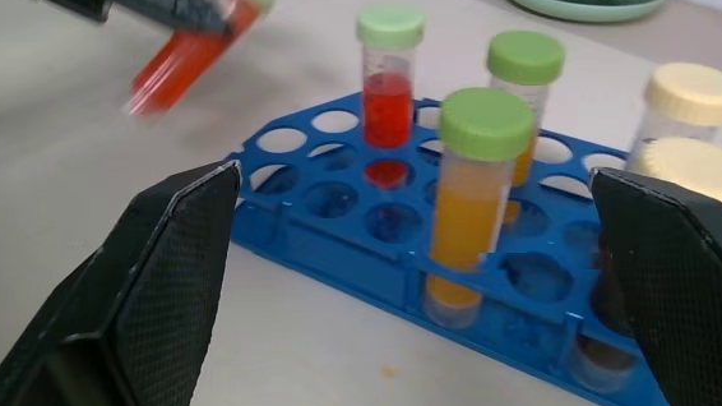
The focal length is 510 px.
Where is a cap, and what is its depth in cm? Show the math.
Pixel: (485, 124)
Edge pixels: (440, 125), (533, 125)
Span in the image = 533 - 440 = 93 px
True span: about 3.3 cm
Depth = focal length * true span / span in the image = 510 * 3.3 / 93 = 18.1 cm
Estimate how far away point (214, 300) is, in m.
0.085
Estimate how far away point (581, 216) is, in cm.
25.1
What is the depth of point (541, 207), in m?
0.255
